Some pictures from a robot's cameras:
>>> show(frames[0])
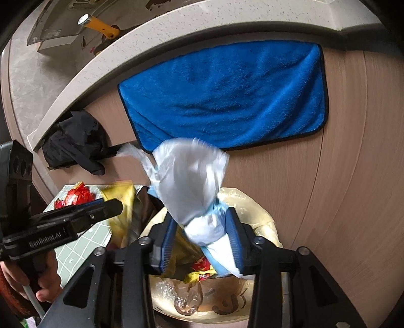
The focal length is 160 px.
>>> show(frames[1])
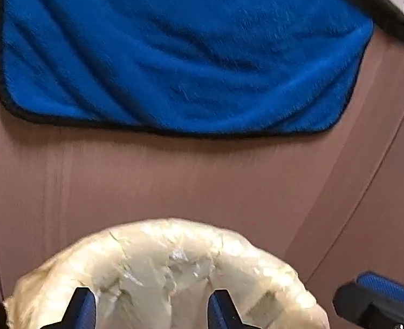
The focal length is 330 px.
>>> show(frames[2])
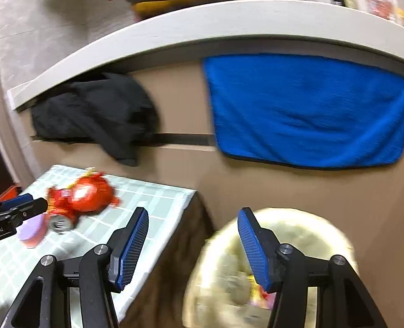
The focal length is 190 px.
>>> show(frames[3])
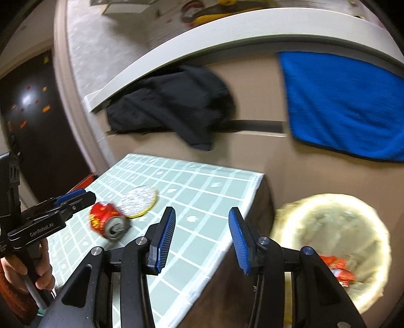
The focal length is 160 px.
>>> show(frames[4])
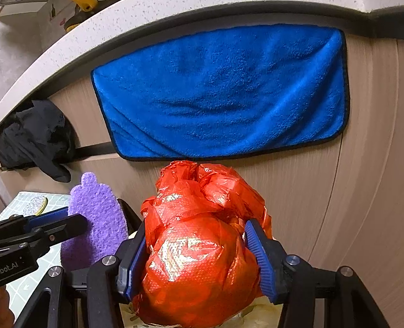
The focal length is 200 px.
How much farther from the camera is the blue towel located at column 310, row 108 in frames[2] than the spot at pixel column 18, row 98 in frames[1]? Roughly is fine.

38 millimetres

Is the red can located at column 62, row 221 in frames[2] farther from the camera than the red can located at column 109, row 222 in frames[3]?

yes

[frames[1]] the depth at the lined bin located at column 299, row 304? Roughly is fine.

264 millimetres

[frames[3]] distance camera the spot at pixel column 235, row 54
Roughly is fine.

223 millimetres

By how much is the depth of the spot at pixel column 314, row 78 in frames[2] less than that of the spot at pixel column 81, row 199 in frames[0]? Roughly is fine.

124 millimetres

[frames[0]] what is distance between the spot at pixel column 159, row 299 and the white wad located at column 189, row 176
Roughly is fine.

176 millimetres

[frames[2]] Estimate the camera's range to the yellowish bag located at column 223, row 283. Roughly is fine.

217 millimetres

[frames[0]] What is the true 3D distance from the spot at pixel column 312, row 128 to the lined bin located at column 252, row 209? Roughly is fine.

171 millimetres

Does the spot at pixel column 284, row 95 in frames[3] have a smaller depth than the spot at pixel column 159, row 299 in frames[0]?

no

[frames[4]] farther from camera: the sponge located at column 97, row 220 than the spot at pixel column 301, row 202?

no

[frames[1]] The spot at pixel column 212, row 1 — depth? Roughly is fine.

234 millimetres

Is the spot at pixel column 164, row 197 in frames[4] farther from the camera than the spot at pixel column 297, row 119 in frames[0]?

no

